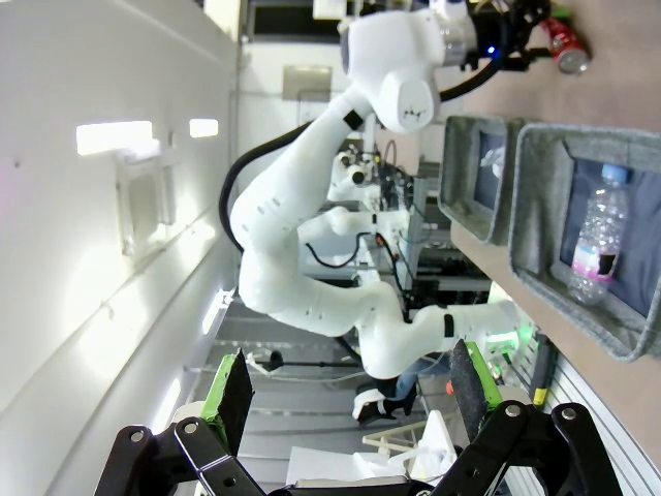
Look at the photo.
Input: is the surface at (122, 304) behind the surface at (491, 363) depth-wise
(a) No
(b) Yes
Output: (b)
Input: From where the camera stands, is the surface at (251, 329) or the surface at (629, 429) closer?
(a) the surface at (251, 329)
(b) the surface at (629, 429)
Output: (b)
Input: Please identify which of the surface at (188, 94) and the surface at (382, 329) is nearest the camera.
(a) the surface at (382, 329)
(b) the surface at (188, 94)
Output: (a)
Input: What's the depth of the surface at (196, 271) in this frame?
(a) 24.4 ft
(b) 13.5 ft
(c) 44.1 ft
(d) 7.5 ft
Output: (b)
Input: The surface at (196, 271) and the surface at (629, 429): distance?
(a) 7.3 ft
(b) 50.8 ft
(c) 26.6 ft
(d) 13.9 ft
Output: (d)
